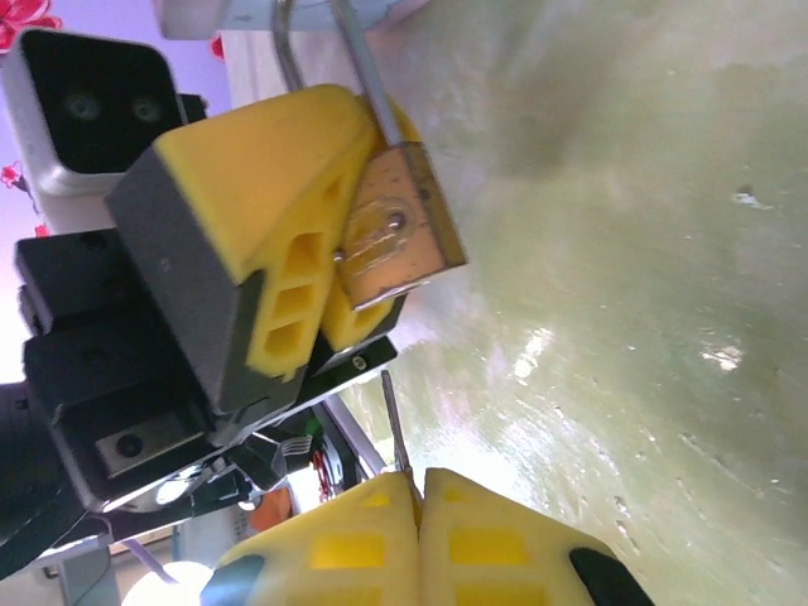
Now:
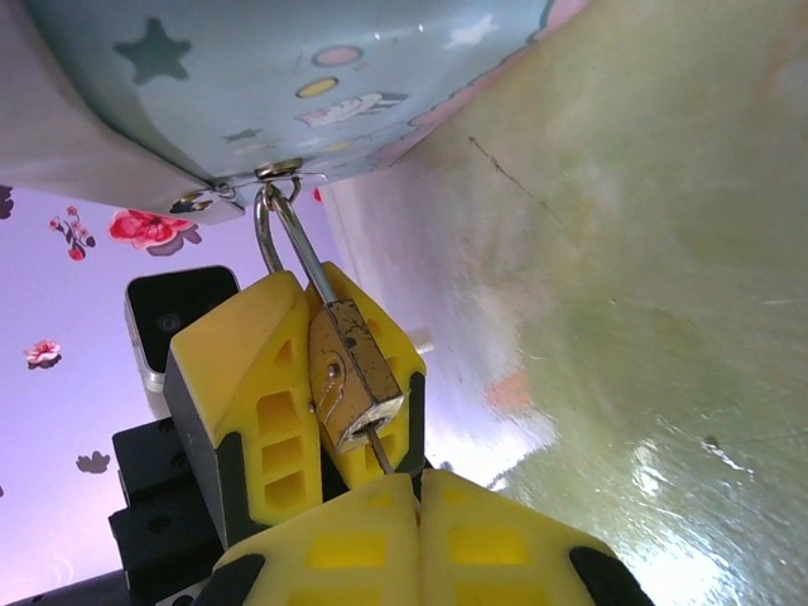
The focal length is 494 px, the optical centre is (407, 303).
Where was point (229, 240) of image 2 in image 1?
hidden
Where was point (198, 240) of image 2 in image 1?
hidden
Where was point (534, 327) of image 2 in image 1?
[543, 130]
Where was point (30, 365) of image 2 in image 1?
out of view
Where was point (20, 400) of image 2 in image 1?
out of view
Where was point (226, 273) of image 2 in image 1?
[157, 51]
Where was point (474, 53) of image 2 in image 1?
out of view
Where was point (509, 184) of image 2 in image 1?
out of view
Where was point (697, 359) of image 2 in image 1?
[763, 106]
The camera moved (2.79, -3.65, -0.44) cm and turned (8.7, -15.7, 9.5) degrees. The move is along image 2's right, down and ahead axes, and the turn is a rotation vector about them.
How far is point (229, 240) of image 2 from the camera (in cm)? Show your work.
Match in image 1: hidden, so can't triangulate
Estimated depth ≈ 68.1 cm
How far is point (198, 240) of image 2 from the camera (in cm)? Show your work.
Match in image 1: hidden, so can't triangulate
Estimated depth ≈ 67.4 cm
